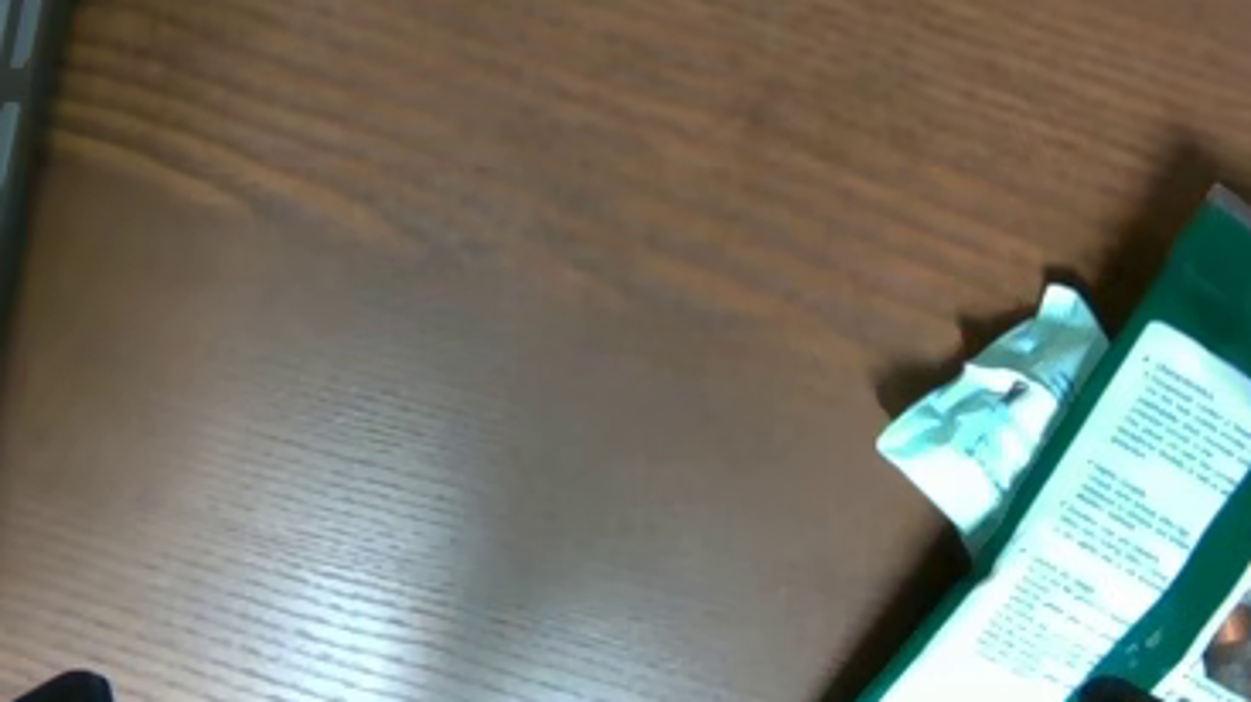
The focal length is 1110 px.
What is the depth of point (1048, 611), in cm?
34.7
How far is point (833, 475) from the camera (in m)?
0.383
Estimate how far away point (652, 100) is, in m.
0.366
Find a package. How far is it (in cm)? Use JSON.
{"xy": [962, 441], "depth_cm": 35.6}
